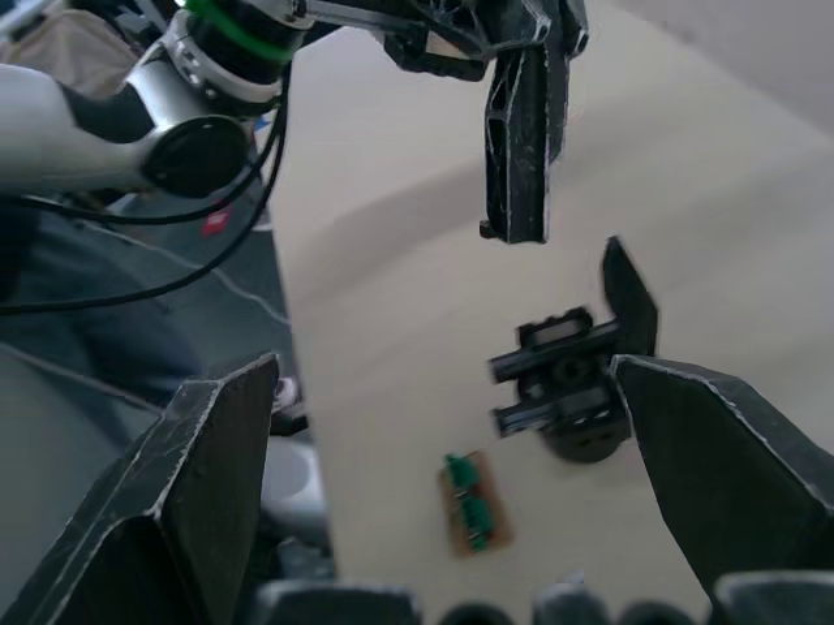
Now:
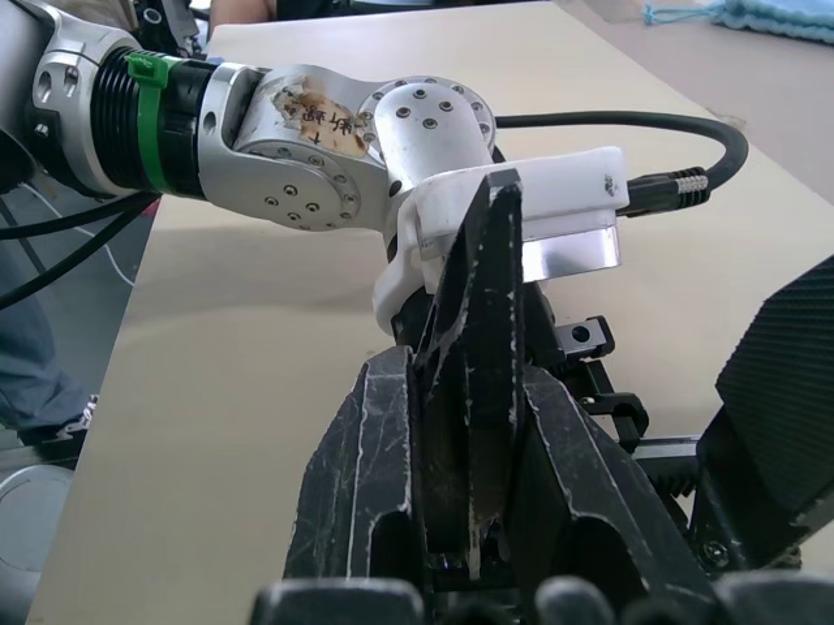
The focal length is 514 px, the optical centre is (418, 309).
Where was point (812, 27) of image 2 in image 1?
out of view
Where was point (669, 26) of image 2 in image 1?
out of view
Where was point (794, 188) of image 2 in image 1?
[730, 91]
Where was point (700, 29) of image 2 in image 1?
out of view
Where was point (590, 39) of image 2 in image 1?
out of view
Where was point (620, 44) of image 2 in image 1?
out of view
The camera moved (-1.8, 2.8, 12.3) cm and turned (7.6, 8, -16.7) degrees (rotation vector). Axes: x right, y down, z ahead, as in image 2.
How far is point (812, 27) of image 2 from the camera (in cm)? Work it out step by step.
Match in image 1: out of view, so can't triangulate
Depth by eye ≈ 48.0 cm
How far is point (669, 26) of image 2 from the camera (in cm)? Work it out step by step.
Match in image 1: out of view, so can't triangulate
Depth by eye ≈ 53.6 cm
